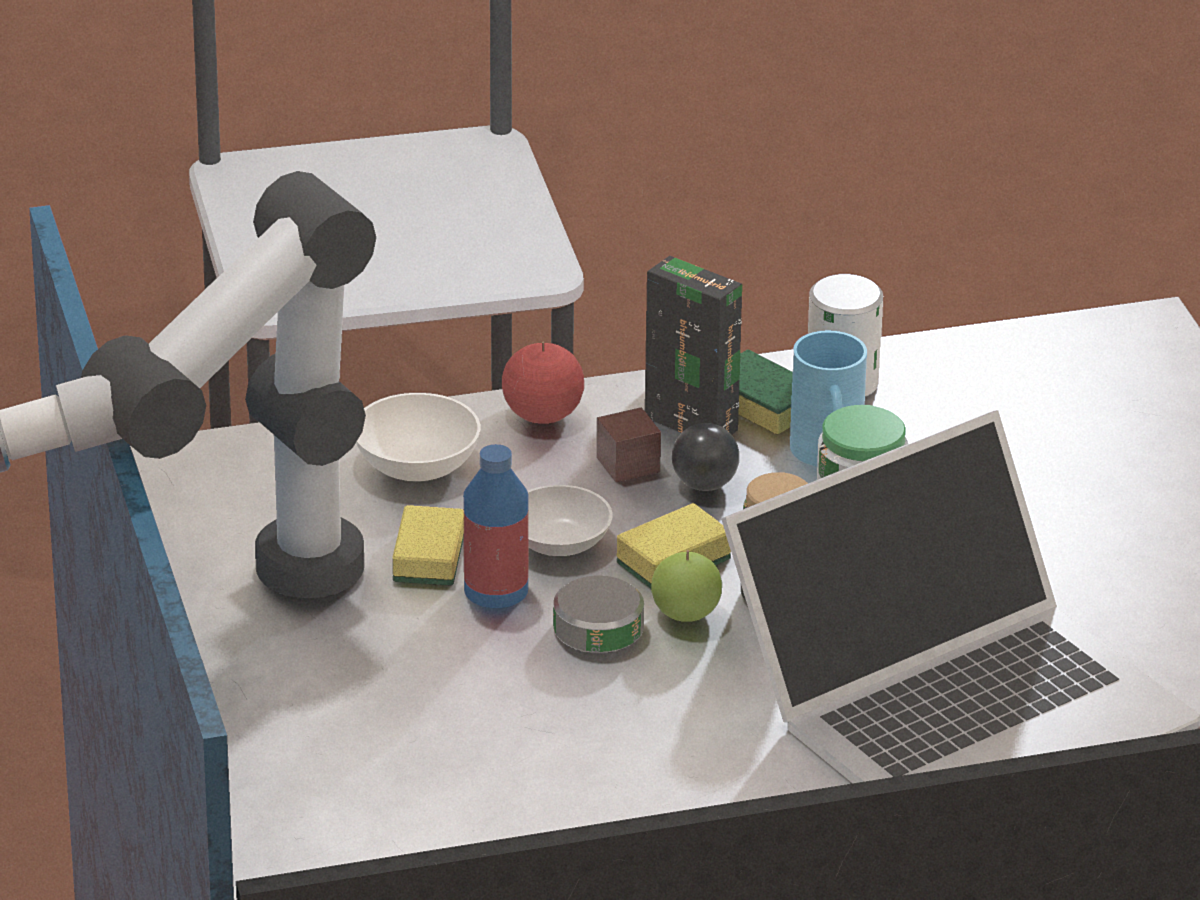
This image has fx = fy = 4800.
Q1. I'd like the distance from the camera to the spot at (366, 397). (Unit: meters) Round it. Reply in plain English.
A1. Roughly 6.5 m.

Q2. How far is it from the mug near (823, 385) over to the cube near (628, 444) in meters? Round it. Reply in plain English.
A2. That's roughly 0.2 m.

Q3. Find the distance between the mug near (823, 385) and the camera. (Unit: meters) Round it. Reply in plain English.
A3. Roughly 4.7 m from the viewpoint.

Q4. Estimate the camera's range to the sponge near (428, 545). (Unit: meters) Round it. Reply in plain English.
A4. Its depth is about 4.6 m.

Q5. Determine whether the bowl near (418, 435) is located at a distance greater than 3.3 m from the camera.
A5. yes

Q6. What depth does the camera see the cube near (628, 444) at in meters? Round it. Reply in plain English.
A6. That's 4.7 m.

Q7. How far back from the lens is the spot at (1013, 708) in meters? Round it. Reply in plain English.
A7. Somewhere near 4.4 m.

